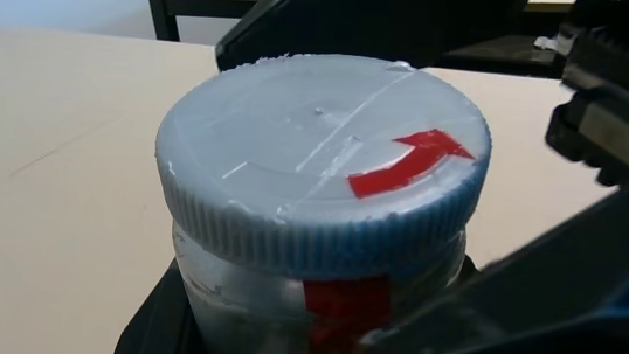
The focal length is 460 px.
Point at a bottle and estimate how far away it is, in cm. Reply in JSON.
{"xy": [323, 178], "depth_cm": 6.3}
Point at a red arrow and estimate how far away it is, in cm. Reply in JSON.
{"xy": [433, 144], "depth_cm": 6.7}
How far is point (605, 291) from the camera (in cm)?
4.9
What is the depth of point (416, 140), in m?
0.068
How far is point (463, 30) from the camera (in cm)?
11.9
